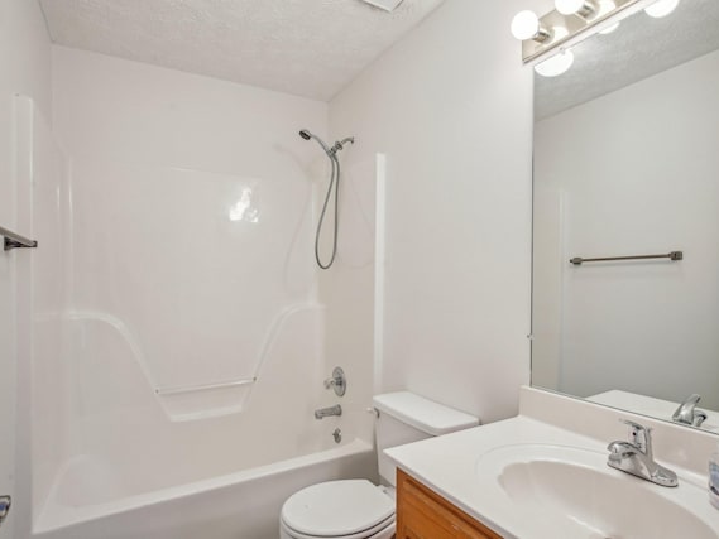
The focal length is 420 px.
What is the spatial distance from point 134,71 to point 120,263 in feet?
3.44

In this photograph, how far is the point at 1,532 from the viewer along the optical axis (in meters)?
1.23

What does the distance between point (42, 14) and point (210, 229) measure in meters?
1.19

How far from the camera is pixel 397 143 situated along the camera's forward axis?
203 centimetres

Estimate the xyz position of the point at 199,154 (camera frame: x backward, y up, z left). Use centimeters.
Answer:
(-246, 67, 94)

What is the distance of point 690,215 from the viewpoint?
100 centimetres

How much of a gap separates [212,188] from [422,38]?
142 cm

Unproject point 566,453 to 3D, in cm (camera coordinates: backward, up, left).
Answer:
(-107, -48, -54)

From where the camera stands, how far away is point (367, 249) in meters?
2.20

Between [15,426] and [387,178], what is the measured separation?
1.76 metres

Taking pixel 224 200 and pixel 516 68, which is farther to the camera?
pixel 224 200

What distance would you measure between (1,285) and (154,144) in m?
1.28

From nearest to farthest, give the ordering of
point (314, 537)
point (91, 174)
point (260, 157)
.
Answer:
1. point (314, 537)
2. point (91, 174)
3. point (260, 157)

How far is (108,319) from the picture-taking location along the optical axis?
222 cm

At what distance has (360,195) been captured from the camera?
2.27 meters

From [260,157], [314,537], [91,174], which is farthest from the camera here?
[260,157]

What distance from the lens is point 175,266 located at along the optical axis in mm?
2389

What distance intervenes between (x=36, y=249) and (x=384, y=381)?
1.57m

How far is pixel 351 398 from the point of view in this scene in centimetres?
231

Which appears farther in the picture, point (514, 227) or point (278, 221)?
point (278, 221)

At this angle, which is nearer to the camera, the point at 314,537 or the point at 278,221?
the point at 314,537

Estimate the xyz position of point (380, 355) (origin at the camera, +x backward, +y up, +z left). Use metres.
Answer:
(-2.12, -0.44, -0.11)

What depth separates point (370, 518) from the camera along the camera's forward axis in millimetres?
1449
